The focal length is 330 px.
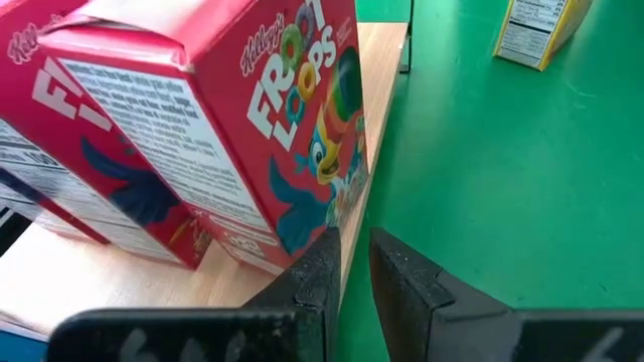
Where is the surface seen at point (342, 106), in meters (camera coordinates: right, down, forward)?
(0.007, -0.030, 0.124)

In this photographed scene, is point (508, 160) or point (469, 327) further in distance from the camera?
point (508, 160)

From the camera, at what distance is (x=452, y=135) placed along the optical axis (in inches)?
9.86

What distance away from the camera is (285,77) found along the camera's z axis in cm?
8.1

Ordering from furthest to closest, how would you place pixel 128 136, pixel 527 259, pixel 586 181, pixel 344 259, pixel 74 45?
pixel 586 181, pixel 527 259, pixel 344 259, pixel 128 136, pixel 74 45

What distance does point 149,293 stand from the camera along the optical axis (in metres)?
0.158

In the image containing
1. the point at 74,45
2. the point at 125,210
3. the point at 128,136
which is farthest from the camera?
the point at 125,210

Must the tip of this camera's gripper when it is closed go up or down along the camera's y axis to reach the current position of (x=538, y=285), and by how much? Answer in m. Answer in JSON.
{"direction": "down", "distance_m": 0.036}

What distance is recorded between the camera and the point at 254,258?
134mm

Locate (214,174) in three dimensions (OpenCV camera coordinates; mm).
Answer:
(-27, -2, 81)

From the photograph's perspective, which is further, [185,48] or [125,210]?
[125,210]

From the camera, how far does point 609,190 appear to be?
0.204 meters

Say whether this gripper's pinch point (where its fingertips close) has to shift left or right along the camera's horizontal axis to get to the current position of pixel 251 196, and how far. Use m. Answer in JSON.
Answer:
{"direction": "left", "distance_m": 0.029}

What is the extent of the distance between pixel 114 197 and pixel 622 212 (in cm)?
26.6

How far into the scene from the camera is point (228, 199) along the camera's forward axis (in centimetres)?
9.1

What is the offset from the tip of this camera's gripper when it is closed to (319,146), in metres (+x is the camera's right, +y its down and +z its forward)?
(-0.012, -0.032, 0.004)

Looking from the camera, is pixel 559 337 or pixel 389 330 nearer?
pixel 559 337

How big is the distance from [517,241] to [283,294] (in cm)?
18.0

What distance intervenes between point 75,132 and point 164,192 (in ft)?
0.138

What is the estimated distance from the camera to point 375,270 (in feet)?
0.305

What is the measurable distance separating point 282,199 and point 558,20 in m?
0.272

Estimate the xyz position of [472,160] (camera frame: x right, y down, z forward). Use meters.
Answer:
(0.106, -0.017, 0.233)

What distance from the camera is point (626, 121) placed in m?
0.234

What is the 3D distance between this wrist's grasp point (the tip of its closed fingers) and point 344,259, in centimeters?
4.7

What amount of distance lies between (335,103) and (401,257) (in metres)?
0.061

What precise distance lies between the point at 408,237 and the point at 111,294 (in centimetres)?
16.6

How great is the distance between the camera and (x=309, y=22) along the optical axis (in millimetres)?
86
